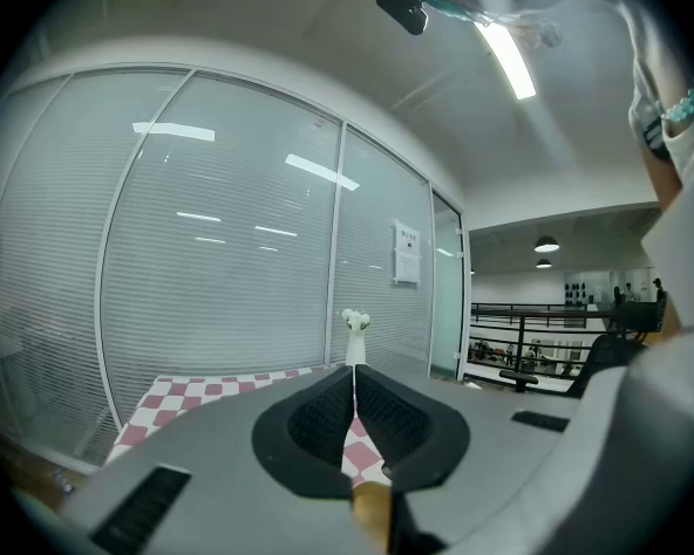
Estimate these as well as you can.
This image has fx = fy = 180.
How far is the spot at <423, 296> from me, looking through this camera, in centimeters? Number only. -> 148.4
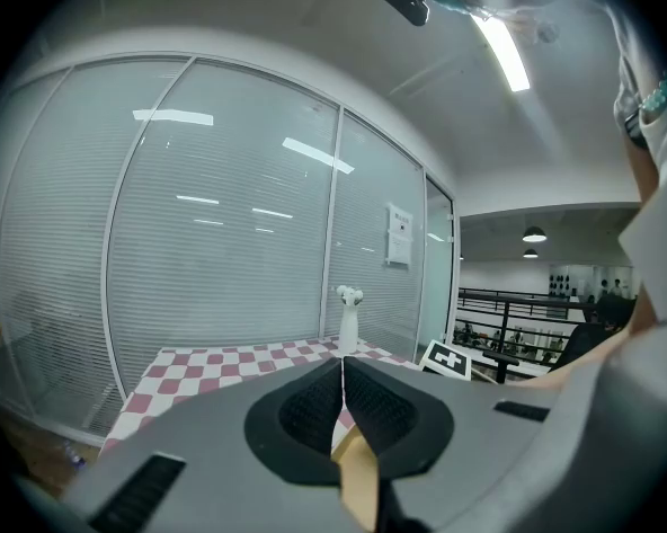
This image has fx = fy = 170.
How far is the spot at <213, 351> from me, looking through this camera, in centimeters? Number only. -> 60.4
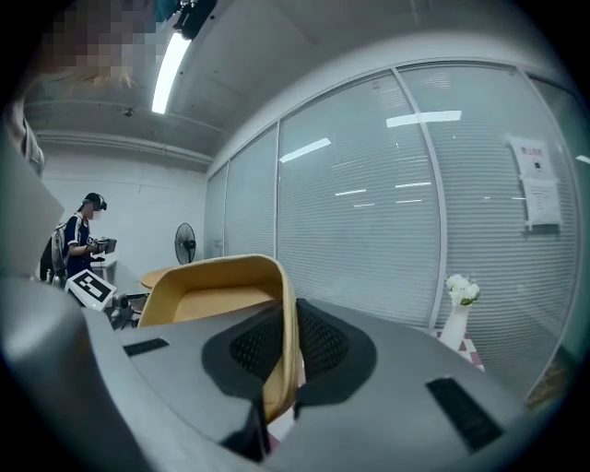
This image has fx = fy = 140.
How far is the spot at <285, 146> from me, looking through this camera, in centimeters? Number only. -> 112.6
